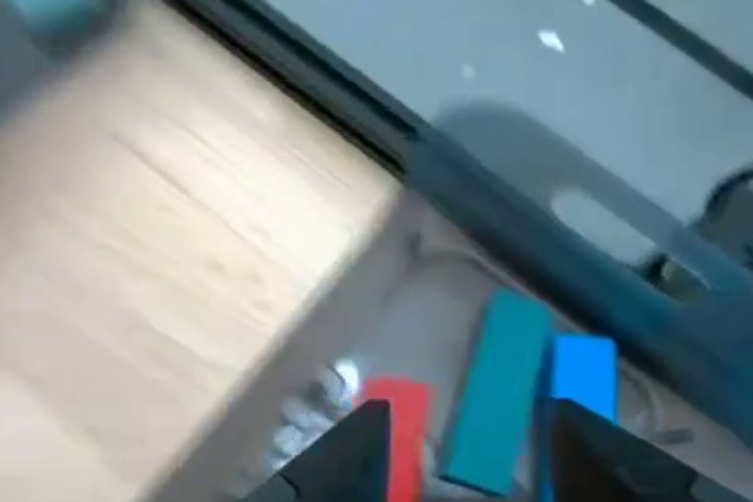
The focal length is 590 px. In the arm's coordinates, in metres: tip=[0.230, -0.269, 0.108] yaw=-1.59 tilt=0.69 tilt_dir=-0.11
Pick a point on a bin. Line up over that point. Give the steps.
Bin: pixel (681, 336)
Spot straight below the gripper: (420, 465)
Gap right in the picture ≈ 0.090 m
Gap up in the picture ≈ 0.042 m
Picture right, in the arm's axes = (cos(yaw), sin(yaw)) = (cos(-1.59), sin(-1.59)) = (-0.019, -1.000)
Picture up, in the arm's axes = (-sin(yaw), cos(yaw)) = (1.000, -0.019)
Move = gap right × picture right + gap up × picture up = 0.090 × (-0.019, -1.000) + 0.042 × (1.000, -0.019) = (0.040, -0.091) m
Goal = tip + move = (0.230, -0.269) + (0.040, -0.091) = (0.270, -0.360) m
Distance to move = √(0.040² + (-0.091)²) = 0.099 m
Lined up before moving (within 0.02 m)? 0.099 ≥ 0.02, so no
